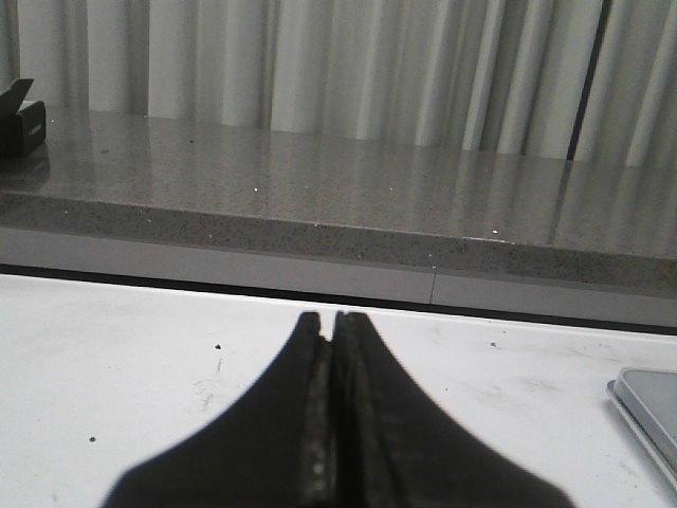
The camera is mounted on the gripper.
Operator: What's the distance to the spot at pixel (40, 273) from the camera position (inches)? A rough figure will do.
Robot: The camera is 24 inches from the spot at pixel (40, 273).
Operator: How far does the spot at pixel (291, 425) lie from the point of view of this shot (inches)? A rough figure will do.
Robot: The depth is 3 inches.
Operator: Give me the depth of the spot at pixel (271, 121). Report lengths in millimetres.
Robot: Somewhere near 1147 millimetres.
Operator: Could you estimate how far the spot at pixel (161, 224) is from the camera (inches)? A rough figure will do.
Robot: The camera is 23 inches from the spot at pixel (161, 224).
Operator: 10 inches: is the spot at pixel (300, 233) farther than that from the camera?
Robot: yes
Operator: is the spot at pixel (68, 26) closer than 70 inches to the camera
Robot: yes
